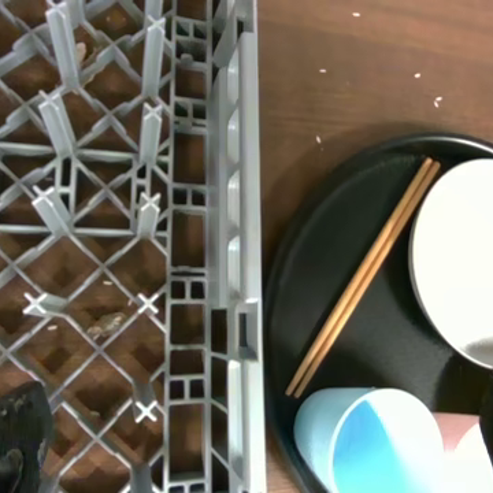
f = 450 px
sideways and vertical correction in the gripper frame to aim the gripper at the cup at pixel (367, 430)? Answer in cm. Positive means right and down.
+6.6, +17.6
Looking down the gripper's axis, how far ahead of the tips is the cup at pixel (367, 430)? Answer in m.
0.148
